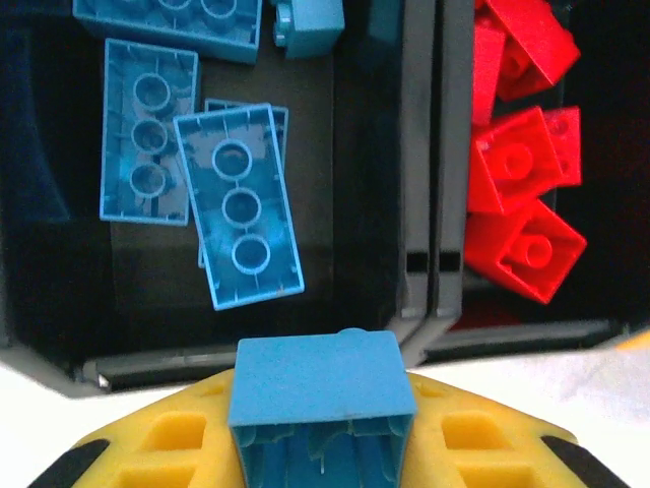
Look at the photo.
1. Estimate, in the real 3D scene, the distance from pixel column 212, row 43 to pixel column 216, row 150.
4.8 centimetres
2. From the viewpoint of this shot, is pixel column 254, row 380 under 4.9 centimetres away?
No
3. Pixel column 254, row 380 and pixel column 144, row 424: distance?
2.0 centimetres
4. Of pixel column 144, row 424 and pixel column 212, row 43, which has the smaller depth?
Pixel column 144, row 424
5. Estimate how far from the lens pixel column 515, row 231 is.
15.7 centimetres
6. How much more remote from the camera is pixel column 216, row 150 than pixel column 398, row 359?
5.5 centimetres
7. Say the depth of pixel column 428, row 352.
16.7 centimetres
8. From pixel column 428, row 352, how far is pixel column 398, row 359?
10.0 centimetres
